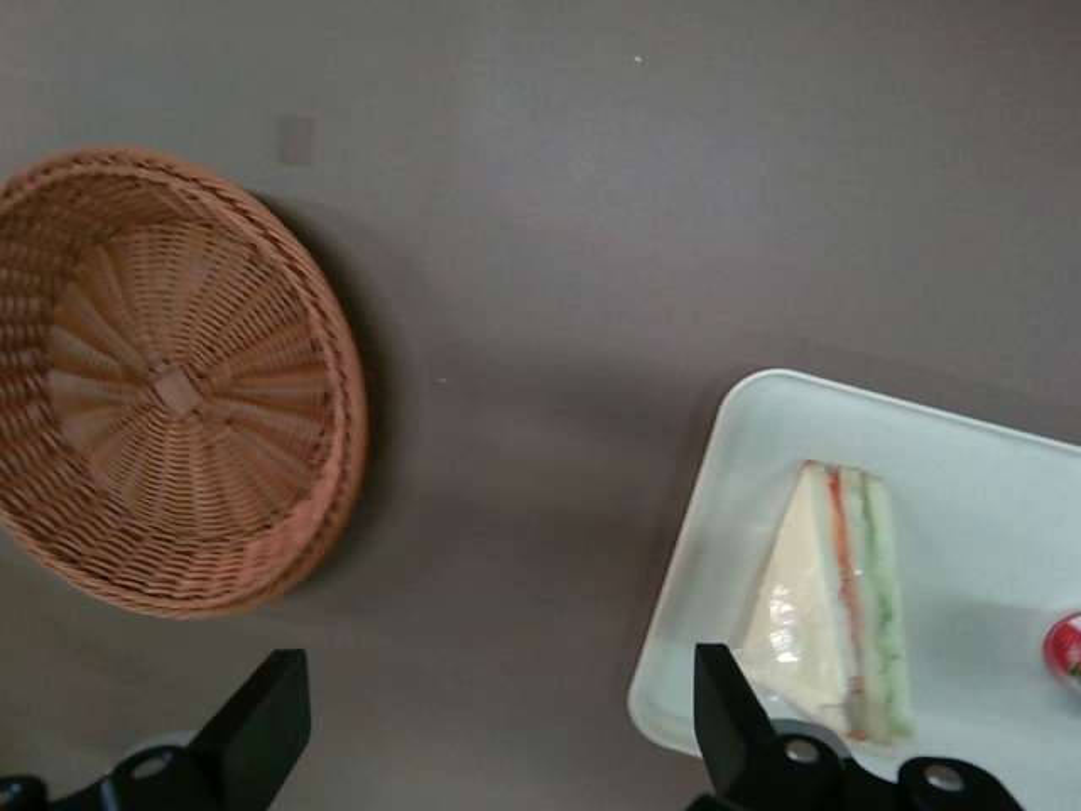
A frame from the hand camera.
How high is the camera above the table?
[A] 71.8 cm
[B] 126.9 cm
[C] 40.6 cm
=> [C]
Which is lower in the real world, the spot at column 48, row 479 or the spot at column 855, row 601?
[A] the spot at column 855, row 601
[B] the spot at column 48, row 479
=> [B]
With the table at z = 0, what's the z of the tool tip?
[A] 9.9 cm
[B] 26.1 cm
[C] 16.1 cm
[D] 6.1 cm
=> [B]
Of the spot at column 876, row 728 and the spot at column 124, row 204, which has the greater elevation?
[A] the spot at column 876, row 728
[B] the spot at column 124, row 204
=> [A]
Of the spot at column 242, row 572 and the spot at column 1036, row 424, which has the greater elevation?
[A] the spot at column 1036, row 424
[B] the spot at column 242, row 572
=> [B]
